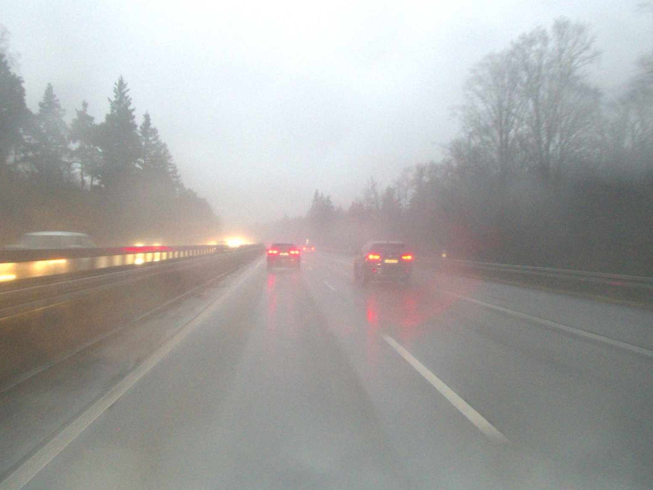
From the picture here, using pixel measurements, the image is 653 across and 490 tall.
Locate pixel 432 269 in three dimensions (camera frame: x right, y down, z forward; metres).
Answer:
(3.77, 0.83, 24.54)

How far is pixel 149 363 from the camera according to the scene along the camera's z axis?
8678 millimetres

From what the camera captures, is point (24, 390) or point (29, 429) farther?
point (24, 390)

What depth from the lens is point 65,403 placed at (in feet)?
21.2

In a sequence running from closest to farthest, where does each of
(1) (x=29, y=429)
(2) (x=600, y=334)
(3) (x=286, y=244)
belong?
(1) (x=29, y=429), (2) (x=600, y=334), (3) (x=286, y=244)

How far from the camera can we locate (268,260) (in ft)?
119

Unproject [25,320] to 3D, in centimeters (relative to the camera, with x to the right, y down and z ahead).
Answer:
(-451, 108, 1012)

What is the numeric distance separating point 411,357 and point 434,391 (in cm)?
230

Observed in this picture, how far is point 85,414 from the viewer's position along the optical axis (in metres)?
6.07

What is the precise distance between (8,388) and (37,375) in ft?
2.82

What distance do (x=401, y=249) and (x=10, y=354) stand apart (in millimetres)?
17686

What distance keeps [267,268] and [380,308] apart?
1304 cm

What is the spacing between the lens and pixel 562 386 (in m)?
7.73

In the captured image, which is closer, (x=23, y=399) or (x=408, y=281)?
(x=23, y=399)

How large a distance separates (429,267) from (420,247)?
761 millimetres

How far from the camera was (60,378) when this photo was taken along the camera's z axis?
24.8 ft

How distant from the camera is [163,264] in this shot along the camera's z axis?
22114 millimetres

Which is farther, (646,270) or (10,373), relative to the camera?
(646,270)

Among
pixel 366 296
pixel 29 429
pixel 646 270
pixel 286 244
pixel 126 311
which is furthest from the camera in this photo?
pixel 286 244

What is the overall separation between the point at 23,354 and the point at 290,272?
2837cm

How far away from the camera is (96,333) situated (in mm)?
10387

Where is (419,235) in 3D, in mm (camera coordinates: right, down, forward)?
(3321, -340, 24489)

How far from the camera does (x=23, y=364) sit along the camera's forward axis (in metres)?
6.72
